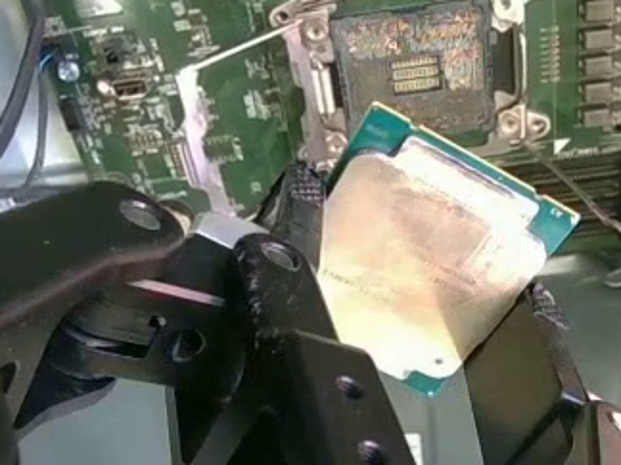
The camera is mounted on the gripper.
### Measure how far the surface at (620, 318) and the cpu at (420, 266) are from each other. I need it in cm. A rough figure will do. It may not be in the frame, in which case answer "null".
19 cm.

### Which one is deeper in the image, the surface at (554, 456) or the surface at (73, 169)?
The surface at (73, 169).

